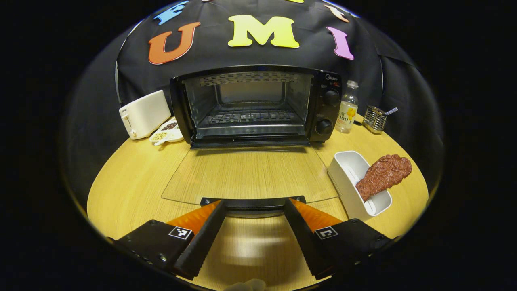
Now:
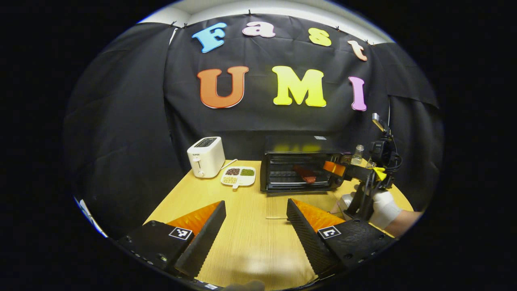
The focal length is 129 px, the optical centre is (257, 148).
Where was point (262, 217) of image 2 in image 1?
[175, 190]
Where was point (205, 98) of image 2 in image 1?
[153, 57]
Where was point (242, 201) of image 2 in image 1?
[161, 164]
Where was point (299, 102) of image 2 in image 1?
[262, 42]
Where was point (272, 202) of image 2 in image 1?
[198, 165]
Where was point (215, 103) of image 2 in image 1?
[162, 59]
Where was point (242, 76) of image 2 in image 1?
[192, 30]
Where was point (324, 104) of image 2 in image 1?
[296, 45]
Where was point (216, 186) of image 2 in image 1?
[147, 148]
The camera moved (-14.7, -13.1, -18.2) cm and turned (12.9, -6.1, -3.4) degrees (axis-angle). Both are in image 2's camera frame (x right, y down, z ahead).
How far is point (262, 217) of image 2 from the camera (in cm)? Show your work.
Same point in image 1: (175, 190)
Lens distortion: too large to triangulate
Depth by eye ~ 35.4 cm
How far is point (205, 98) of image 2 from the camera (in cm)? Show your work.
Same point in image 1: (153, 57)
Lens distortion: too large to triangulate
Depth by eye ~ 64.6 cm
